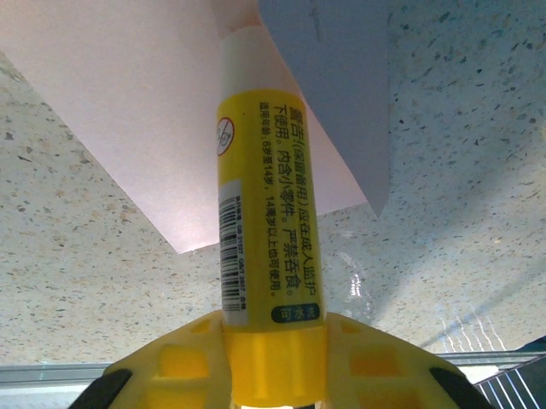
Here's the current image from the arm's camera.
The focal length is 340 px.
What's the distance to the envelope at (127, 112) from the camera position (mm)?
113mm
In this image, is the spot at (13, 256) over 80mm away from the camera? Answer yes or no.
yes
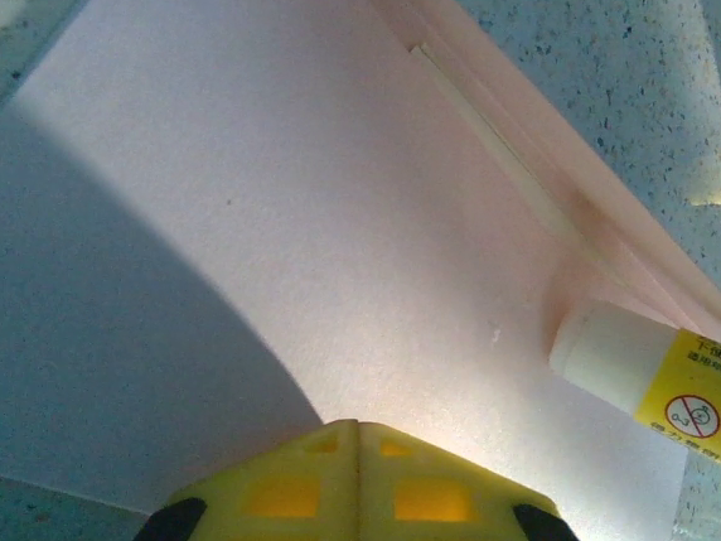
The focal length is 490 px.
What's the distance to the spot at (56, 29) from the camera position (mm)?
69mm
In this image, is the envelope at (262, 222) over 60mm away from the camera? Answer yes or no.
yes
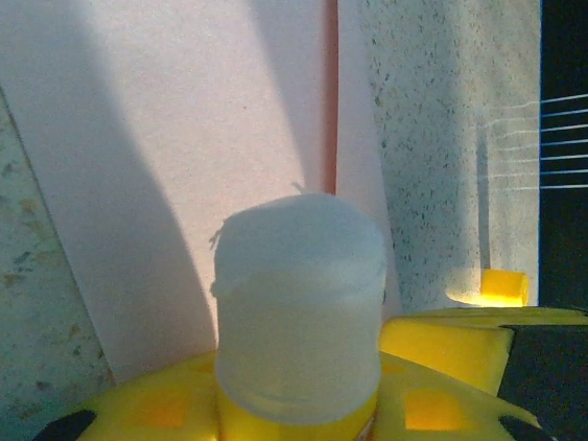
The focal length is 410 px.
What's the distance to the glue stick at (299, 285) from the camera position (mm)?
47mm
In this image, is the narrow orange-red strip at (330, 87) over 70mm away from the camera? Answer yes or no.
yes
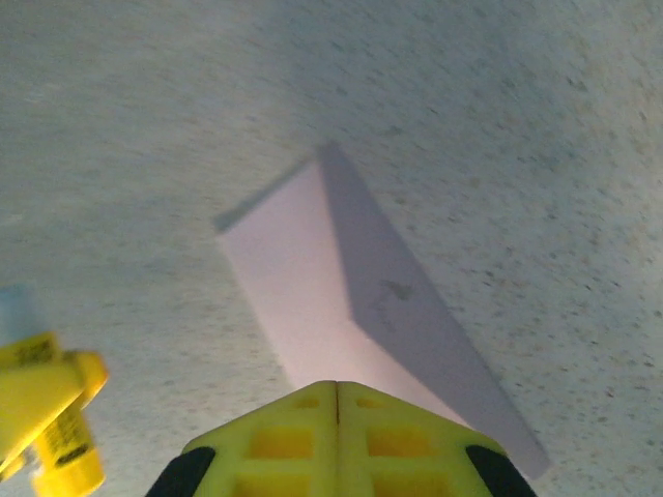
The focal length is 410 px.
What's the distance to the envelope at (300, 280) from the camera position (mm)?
268mm
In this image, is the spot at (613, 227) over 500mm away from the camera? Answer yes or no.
no
